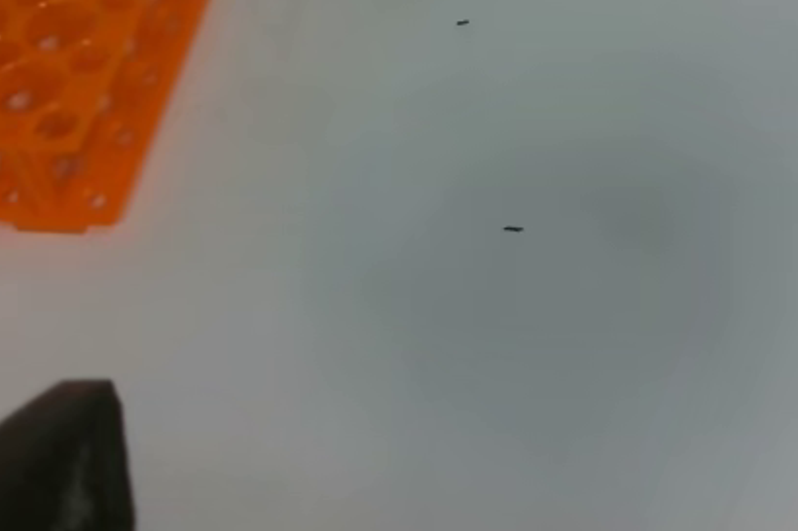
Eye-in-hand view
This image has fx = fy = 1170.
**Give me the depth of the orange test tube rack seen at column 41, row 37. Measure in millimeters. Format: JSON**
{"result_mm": 482}

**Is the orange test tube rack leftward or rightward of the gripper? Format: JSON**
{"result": "left"}

